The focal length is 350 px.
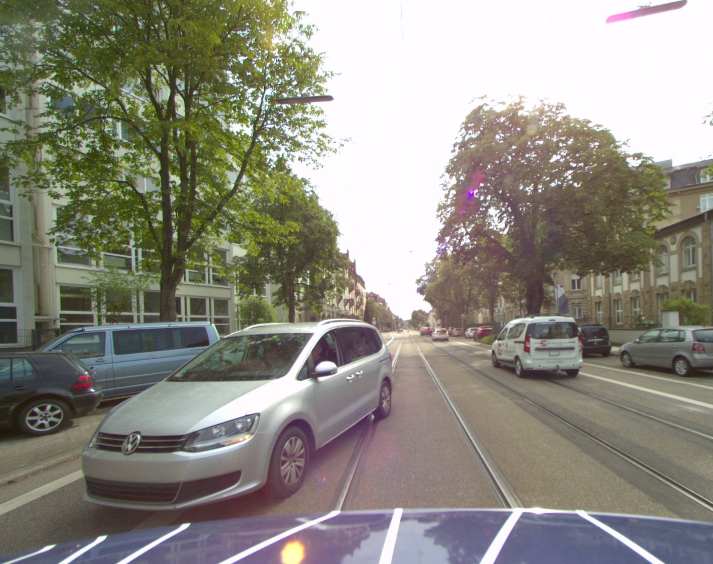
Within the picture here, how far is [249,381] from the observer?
5005 mm

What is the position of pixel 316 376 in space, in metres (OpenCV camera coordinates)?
(-0.51, 1.24, 4.62)

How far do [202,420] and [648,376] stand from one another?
12951 millimetres

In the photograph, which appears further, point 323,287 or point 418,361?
point 323,287

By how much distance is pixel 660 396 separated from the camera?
6.97 metres

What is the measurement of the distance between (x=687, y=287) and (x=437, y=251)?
17036mm

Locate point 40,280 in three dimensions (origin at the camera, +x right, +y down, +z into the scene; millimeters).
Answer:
(-14759, 127, 18969)

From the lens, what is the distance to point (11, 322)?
1435cm

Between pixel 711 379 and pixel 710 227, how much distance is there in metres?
17.0

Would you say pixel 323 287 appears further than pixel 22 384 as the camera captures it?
Yes

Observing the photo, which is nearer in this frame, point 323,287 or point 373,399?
point 373,399

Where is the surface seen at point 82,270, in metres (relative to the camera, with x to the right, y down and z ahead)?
(-13.43, -0.37, 19.70)

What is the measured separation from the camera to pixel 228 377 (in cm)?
498

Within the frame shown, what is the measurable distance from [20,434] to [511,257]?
24.8 metres

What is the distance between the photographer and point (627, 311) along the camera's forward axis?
90.1 feet

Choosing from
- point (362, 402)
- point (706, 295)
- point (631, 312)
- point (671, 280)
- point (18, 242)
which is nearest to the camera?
point (362, 402)

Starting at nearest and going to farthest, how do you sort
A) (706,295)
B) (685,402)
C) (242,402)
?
1. (242,402)
2. (685,402)
3. (706,295)

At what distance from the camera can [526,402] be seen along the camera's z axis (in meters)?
6.96

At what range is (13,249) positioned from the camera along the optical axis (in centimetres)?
1474

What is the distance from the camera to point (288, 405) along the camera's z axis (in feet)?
11.2

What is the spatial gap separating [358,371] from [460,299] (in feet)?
163

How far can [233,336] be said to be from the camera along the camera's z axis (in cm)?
2812

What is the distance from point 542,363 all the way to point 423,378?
4.00 meters
